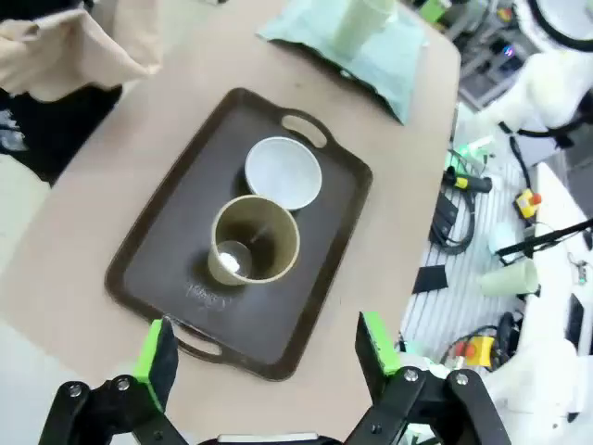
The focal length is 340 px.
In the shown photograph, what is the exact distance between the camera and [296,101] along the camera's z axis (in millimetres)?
589

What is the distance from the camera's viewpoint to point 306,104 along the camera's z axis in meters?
0.60

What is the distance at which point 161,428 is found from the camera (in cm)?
7.7

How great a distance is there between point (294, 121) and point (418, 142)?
0.952 feet

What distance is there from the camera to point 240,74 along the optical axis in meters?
0.56

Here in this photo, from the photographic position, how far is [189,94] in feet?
1.71

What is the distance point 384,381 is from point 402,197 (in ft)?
1.83

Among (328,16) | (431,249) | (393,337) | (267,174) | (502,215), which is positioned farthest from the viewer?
(502,215)

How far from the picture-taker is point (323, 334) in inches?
19.48

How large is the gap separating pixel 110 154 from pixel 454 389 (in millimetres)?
511

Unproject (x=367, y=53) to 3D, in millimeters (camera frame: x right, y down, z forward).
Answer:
(180, -406, 690)

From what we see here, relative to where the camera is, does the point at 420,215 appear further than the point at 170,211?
Yes

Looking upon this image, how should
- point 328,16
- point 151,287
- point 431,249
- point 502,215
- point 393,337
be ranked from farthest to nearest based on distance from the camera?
point 502,215 → point 431,249 → point 328,16 → point 393,337 → point 151,287

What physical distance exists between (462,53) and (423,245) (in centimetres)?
223.5

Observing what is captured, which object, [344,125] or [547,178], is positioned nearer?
[344,125]

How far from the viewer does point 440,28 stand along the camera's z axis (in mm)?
2083

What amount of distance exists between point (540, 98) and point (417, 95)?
351 mm

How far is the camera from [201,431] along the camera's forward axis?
1.295ft

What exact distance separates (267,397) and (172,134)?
1.376 ft

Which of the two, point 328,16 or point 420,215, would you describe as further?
point 328,16

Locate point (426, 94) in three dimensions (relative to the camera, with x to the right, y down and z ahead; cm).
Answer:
(33.9, -33.4, 73.7)

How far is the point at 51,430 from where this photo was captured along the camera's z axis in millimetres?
65

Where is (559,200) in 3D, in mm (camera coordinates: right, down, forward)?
(1064, -114, 1020)
